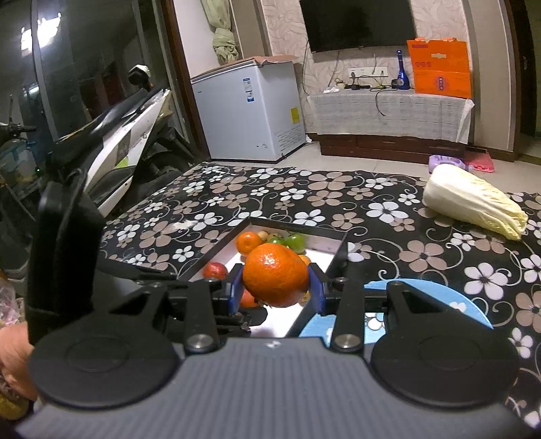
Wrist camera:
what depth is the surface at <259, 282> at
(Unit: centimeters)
12.1 centimeters

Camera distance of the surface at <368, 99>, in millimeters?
1525 millimeters

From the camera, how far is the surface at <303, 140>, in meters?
2.334 meters

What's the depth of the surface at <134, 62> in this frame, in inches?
73.0 inches

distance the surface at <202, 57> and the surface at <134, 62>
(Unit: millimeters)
694 millimeters

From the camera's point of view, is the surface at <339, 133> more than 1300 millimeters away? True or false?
true

